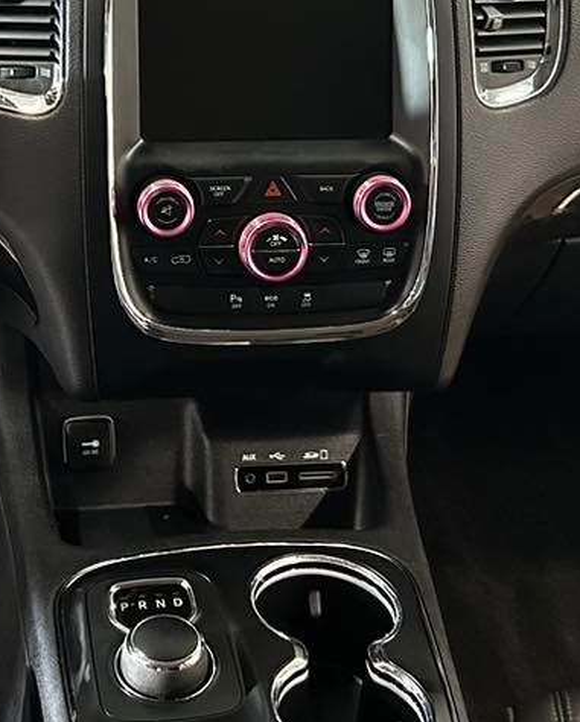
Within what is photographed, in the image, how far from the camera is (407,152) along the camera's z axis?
4.75 ft

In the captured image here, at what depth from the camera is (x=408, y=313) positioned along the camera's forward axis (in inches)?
59.4

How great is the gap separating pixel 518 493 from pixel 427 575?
2.71 ft

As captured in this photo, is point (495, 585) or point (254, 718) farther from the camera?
point (495, 585)

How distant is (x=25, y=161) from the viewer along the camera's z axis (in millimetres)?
1411

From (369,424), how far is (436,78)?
1.35 feet

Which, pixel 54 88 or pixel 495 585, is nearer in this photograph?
pixel 54 88

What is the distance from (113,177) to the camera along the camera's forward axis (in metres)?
1.40

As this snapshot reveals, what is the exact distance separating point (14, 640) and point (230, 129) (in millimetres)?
567

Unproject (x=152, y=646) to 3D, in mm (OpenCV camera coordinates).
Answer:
(-121, 251, 1385)

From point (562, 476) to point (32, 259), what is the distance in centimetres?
120

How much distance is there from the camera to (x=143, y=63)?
1.38 m

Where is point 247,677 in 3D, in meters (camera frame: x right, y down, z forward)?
(-0.04, 0.28, 1.42)

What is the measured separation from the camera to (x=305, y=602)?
156 cm

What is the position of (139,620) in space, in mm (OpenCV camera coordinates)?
(-140, 239, 1451)

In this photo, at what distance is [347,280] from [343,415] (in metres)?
0.23

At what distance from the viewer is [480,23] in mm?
1480

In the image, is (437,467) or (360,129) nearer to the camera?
(360,129)

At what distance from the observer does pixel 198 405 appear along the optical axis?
5.34 feet

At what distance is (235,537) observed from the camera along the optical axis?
5.09 feet

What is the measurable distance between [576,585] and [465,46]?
1015mm
